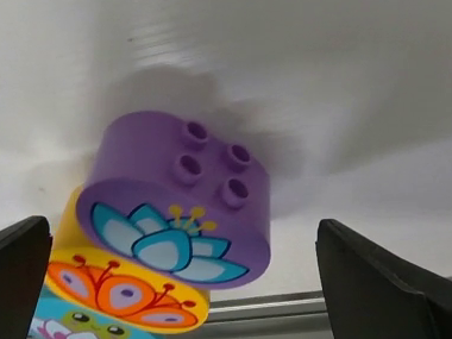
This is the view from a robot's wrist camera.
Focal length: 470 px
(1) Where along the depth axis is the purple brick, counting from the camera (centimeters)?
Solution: 12.7cm
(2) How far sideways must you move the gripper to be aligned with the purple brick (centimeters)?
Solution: left 0.1cm
